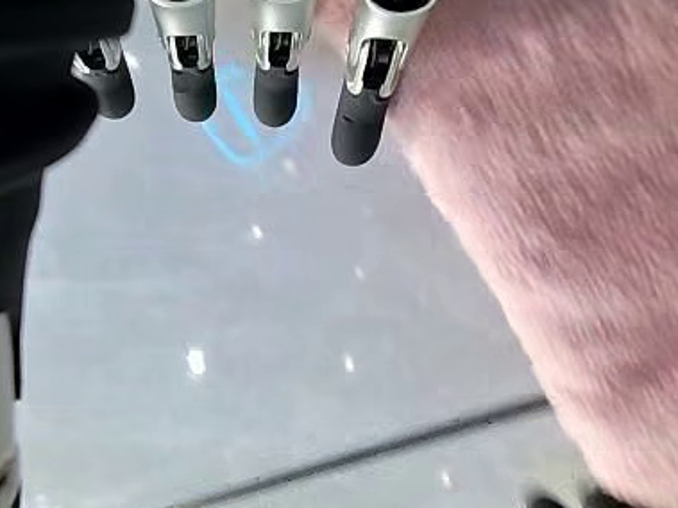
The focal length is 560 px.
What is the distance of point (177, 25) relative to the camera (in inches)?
5.35

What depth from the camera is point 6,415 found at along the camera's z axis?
0.244 ft

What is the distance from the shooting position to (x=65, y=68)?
6.0 centimetres

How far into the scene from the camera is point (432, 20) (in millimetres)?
171

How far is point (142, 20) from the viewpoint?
0.211m

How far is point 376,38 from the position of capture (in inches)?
5.62

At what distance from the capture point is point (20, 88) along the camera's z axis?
2.16 inches
